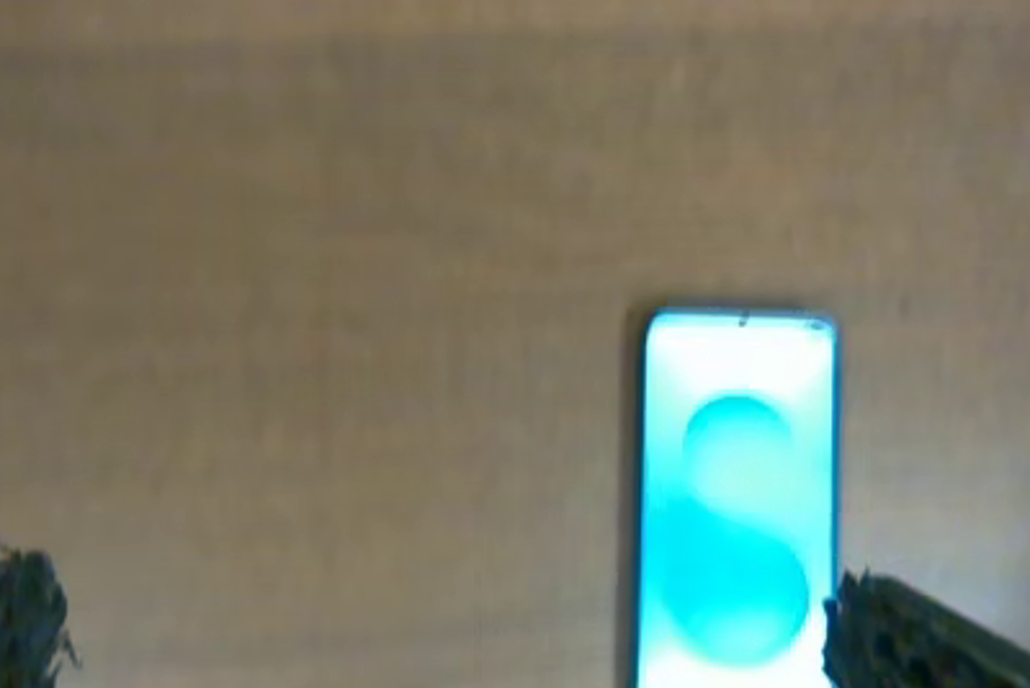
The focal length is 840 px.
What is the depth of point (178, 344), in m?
0.320
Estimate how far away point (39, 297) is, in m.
0.319
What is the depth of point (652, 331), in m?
0.318
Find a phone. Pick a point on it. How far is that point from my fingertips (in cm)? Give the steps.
Where the fingertips would meet: pixel (453, 615), depth ≈ 9.5 cm
Phone: pixel (737, 398), depth ≈ 31.6 cm
Ahead = object depth - fingertip depth = 31.6 - 9.5 = 22.1 cm
Right of the fingertips ≈ 10.5 cm
Down from the fingertips ≈ -0.4 cm
Distance = √(ahead² + right² + down²) = √(22.1² + 10.5² + (-0.4)²) = 24.5 cm
